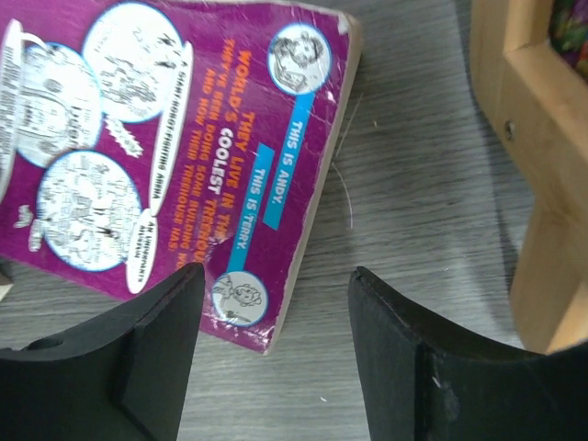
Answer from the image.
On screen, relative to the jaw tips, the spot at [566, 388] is lower.
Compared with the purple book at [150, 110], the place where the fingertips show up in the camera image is lower.
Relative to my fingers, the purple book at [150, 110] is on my left.
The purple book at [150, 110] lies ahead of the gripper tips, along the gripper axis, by 5.2 centimetres.
